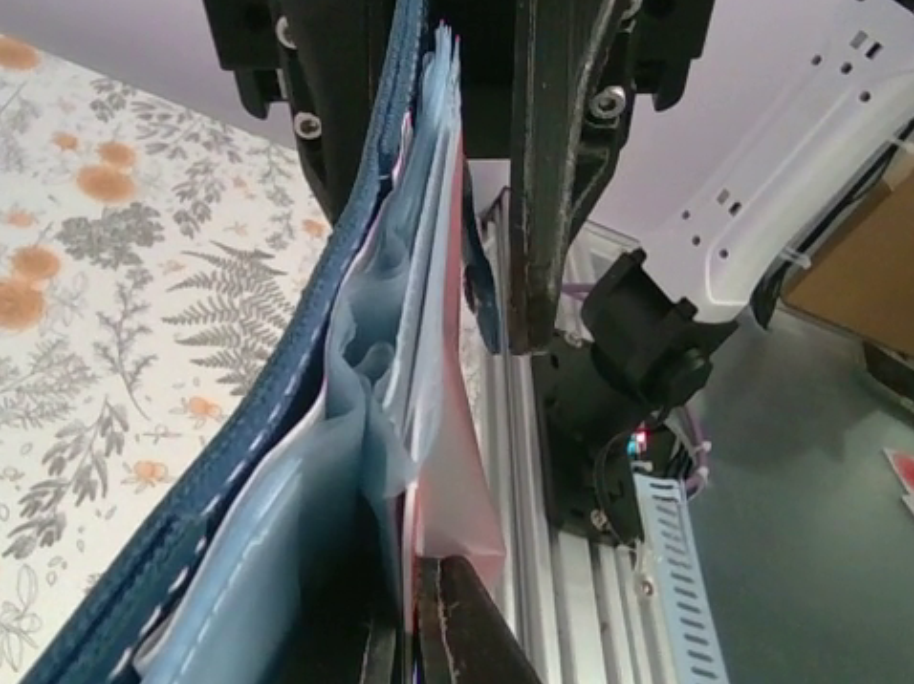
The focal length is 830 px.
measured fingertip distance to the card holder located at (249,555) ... 3 centimeters
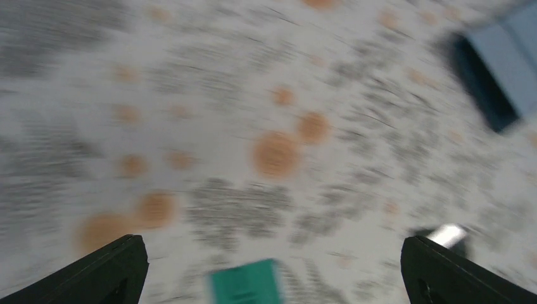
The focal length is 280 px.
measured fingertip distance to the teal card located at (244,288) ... 14 centimeters
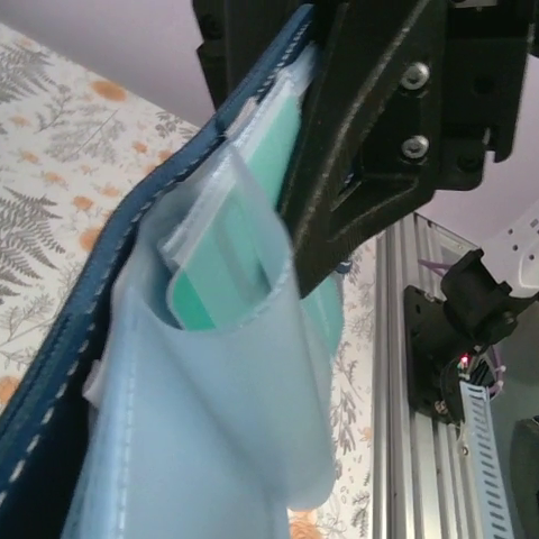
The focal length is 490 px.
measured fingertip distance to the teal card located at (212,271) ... 4 centimeters
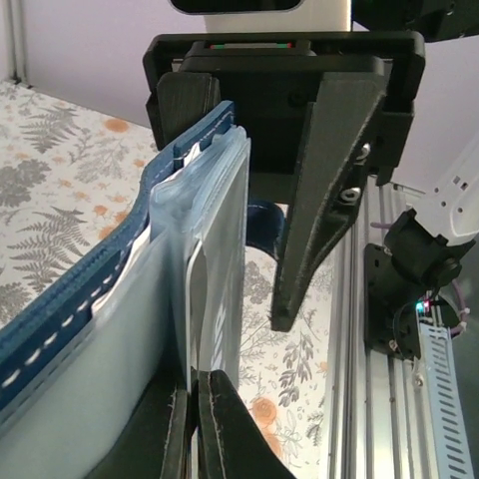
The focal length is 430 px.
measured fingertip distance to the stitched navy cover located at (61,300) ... 5 centimeters
